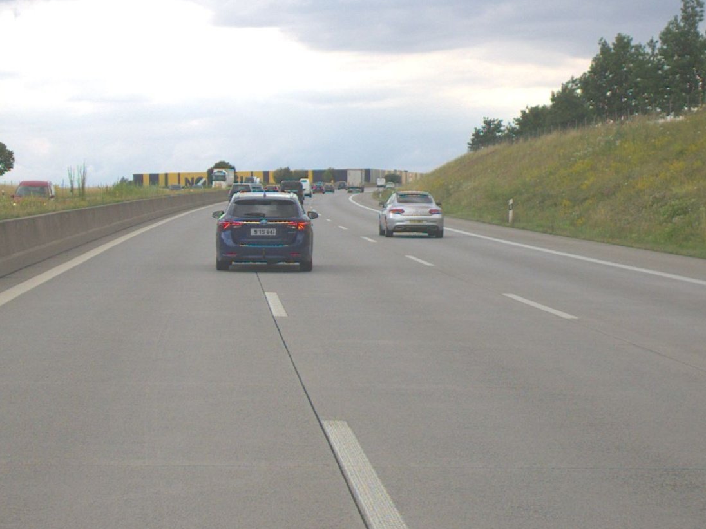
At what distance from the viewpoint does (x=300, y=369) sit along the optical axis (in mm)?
18571

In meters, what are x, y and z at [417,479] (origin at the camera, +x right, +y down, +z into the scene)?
(0.34, 1.13, 11.76)

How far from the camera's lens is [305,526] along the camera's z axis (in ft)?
32.8

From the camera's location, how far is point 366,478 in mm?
11658

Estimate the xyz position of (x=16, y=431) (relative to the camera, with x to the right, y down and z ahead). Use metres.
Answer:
(-2.11, 1.04, 13.78)

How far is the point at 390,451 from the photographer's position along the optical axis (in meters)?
13.0

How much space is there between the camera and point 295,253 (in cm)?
3813

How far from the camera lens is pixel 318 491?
36.6ft

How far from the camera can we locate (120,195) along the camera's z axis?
69253mm

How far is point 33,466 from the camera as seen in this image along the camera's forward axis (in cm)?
1200

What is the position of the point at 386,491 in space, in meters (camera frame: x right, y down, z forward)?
(0.17, 1.14, 11.23)

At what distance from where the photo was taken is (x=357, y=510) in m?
10.5
